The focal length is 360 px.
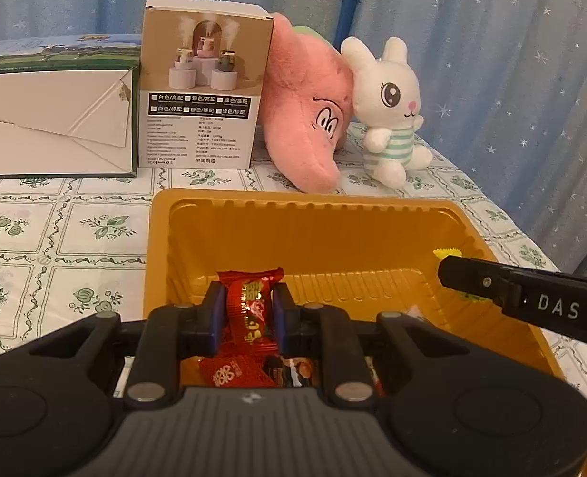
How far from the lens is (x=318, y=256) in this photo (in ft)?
0.973

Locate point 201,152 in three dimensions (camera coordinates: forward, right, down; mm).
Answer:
(388, -105, -99)

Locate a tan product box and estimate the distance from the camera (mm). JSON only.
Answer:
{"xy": [203, 94], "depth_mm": 343}

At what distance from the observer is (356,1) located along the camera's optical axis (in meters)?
0.504

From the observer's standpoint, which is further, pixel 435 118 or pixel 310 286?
pixel 435 118

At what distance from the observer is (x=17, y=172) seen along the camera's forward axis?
296mm

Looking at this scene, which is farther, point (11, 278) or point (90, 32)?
point (90, 32)

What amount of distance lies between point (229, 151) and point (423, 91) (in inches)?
19.97

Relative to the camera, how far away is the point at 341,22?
1.720ft

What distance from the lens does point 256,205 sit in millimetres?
255

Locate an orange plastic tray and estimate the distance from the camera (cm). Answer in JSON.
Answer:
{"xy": [308, 208], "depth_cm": 26.8}

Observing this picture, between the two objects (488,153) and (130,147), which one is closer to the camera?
(130,147)

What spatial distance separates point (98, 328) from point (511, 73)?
891mm

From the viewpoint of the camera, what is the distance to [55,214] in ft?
0.925

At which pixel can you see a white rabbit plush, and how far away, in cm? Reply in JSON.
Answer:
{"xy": [388, 108], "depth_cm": 39.7}

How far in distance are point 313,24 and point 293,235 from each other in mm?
413

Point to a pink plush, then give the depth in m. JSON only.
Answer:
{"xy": [308, 113], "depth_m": 0.397}

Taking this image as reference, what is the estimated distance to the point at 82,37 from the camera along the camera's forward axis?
35.5 centimetres

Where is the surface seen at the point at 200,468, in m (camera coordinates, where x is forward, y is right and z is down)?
(0.044, -0.013, 0.035)

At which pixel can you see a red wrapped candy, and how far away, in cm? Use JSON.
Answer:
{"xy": [250, 313], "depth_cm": 14.2}

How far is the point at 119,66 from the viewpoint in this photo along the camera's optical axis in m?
0.277

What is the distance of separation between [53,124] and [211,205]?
8.14 inches
